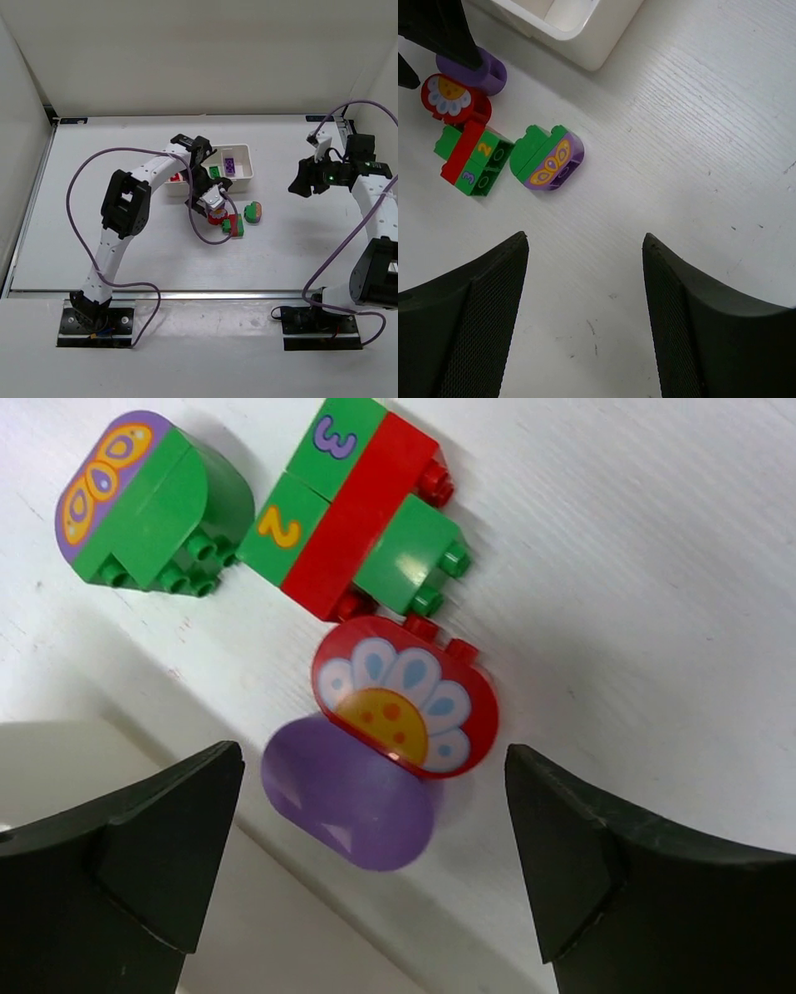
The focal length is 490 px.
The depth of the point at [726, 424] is 152 mm.
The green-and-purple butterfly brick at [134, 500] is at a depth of 167 mm.
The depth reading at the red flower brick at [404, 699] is 154 mm.
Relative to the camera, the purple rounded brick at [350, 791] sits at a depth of 161 mm.
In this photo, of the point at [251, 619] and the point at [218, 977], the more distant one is the point at [251, 619].
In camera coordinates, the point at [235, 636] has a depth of 199 mm.
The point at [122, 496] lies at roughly 168 mm from the camera.
